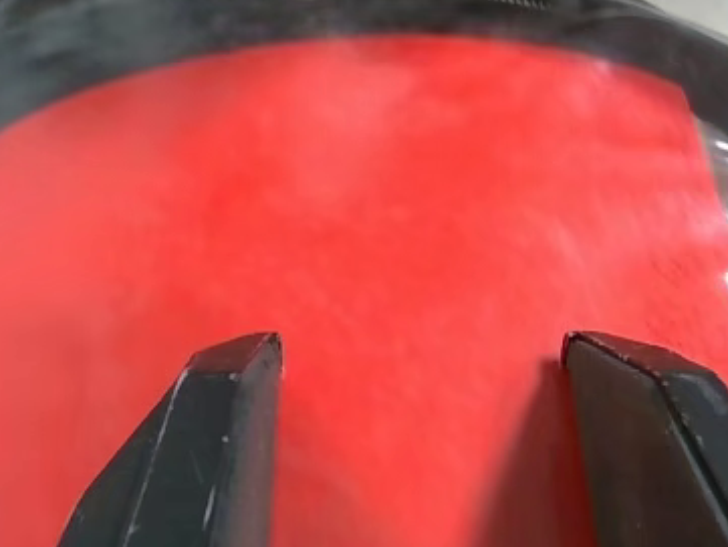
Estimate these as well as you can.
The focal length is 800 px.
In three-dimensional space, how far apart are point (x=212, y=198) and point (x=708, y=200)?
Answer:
About 76 millimetres apart.
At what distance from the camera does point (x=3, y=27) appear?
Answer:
Estimated at 147 millimetres.
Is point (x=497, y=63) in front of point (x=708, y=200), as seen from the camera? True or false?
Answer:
False.
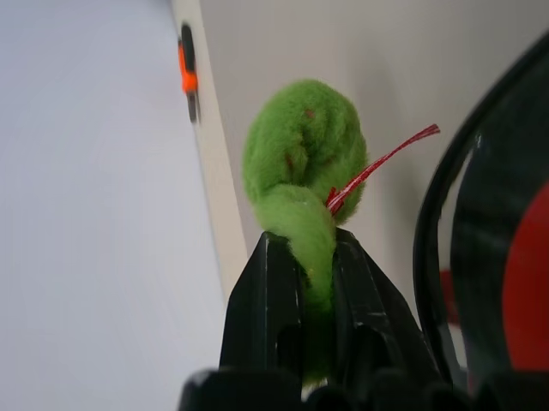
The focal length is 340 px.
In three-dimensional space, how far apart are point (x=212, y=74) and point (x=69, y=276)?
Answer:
About 345 millimetres apart.
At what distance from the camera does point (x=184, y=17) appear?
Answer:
Estimated at 507 millimetres.
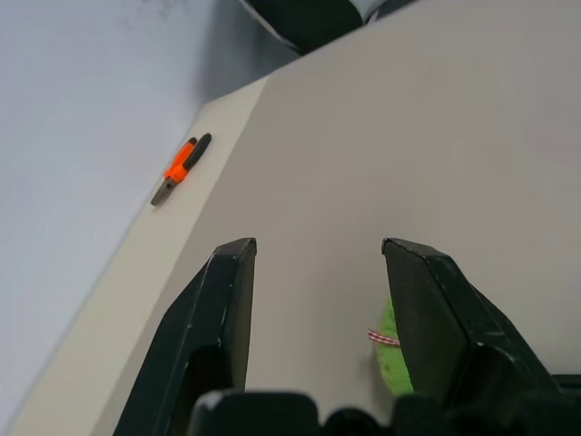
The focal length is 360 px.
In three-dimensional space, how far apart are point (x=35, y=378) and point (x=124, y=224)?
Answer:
About 231 millimetres apart.
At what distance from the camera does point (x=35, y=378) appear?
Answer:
Estimated at 434 millimetres.
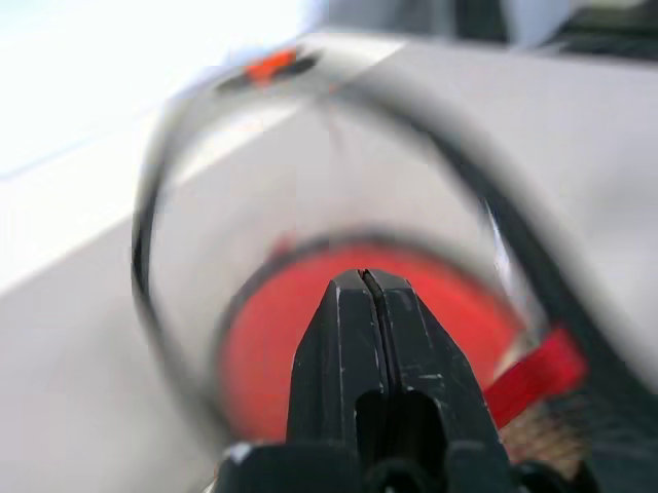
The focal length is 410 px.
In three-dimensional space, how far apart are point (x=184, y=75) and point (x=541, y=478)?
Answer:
About 543 millimetres apart.
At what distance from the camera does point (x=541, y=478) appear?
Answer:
Estimated at 53 millimetres.
